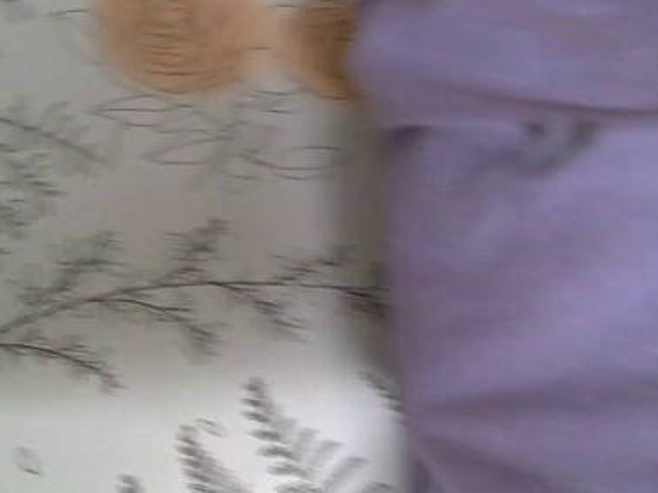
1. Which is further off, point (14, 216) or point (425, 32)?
Point (14, 216)
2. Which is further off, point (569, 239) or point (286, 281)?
Point (286, 281)
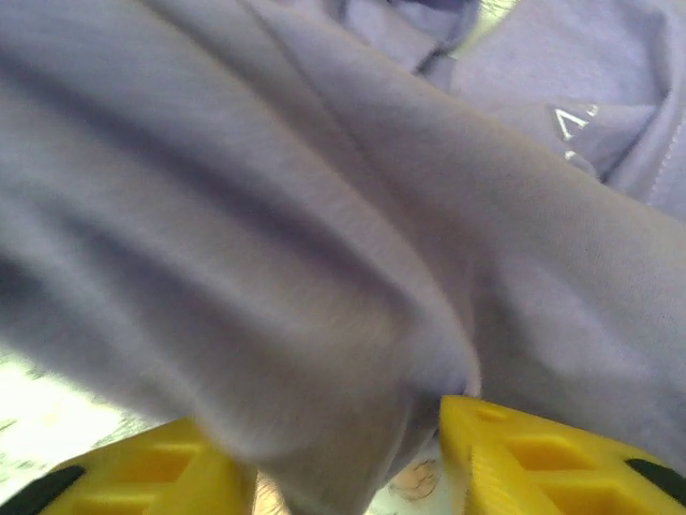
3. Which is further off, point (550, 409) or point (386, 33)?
Point (386, 33)
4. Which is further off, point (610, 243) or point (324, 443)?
Point (610, 243)
